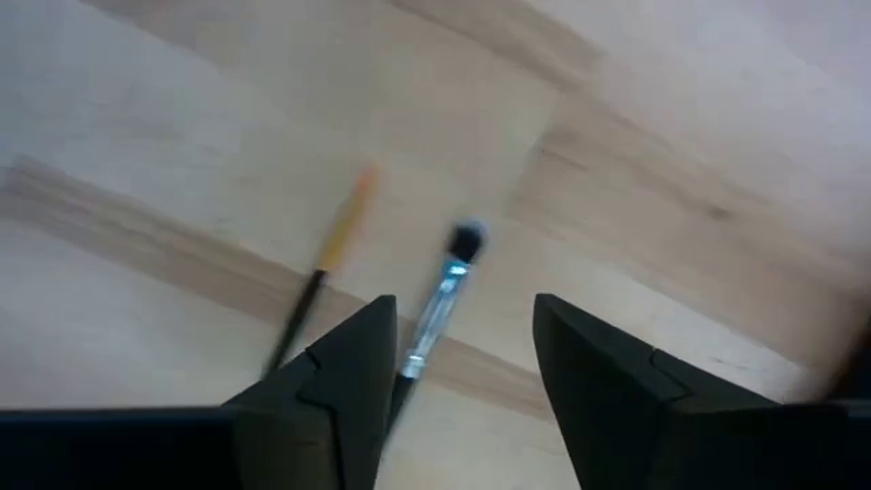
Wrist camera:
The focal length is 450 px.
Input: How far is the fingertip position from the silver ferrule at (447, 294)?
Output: 1.4 inches
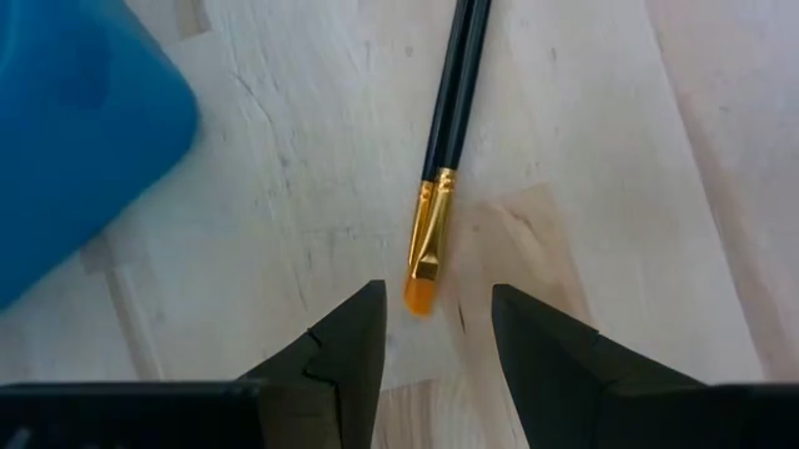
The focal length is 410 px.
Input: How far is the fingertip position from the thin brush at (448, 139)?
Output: 1.9 inches
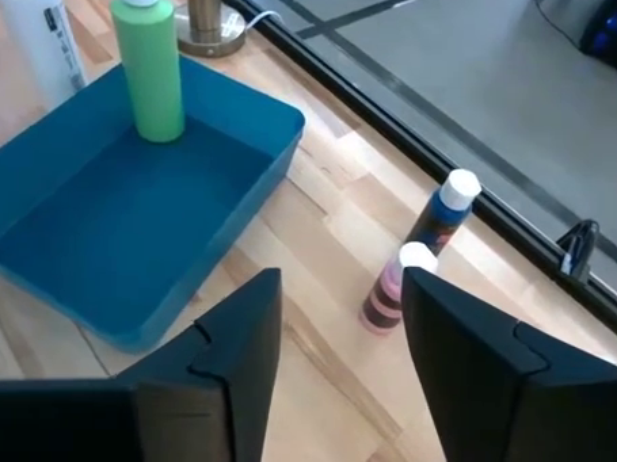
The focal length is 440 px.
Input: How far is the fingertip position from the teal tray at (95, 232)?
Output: 13.3 inches
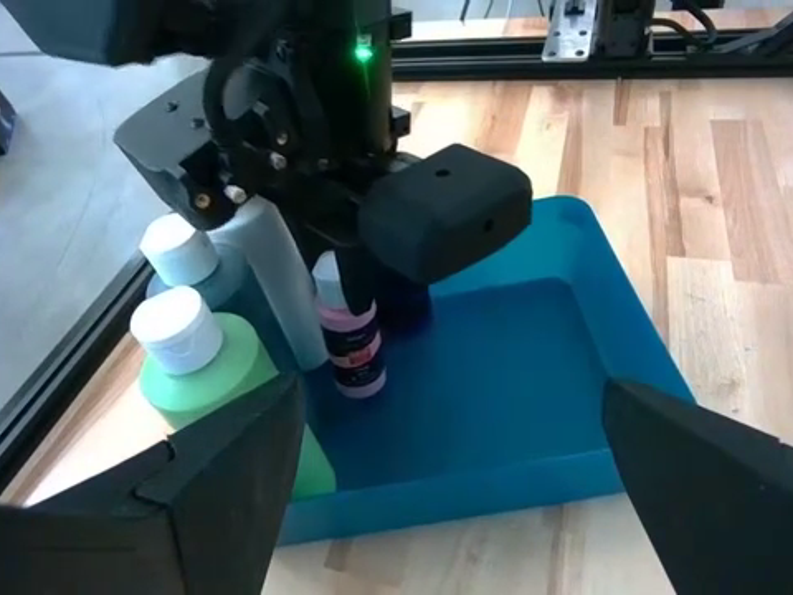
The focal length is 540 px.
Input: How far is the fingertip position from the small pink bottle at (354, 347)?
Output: 7.9 inches
